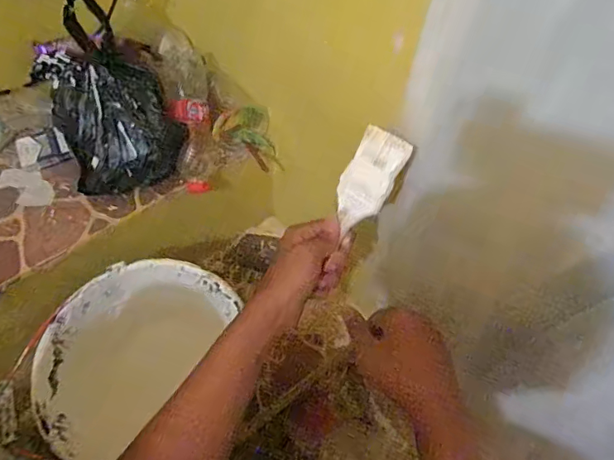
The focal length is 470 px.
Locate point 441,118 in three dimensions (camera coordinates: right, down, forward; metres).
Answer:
(0.128, -0.107, 0.448)

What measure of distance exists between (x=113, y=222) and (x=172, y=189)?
97 millimetres

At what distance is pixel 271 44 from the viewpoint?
0.933 meters

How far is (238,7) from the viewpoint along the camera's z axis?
34.87 inches

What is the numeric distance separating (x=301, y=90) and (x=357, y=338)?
24.86 inches

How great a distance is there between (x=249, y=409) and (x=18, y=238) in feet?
1.418

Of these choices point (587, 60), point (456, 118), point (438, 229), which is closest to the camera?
point (587, 60)

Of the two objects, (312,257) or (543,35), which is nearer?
(543,35)

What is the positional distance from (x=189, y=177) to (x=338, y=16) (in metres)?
0.486

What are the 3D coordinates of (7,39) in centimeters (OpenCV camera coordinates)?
(-44.5, -28.4, 67.9)

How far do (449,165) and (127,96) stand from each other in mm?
452

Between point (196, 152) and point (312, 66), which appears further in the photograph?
point (312, 66)

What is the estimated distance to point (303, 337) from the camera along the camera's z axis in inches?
18.76

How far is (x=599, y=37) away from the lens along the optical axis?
0.982ft

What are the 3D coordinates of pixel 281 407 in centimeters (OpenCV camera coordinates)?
(-2.5, 17.0, 46.9)

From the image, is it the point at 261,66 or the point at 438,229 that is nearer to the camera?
the point at 438,229

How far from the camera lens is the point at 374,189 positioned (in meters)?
0.473

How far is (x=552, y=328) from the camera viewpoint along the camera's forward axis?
473 millimetres

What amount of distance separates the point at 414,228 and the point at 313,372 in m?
0.218

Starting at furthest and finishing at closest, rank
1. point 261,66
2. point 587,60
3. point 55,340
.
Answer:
point 261,66
point 55,340
point 587,60

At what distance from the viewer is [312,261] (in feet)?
1.528

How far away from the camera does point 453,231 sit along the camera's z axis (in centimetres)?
53.9

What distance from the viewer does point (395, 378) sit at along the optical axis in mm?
469
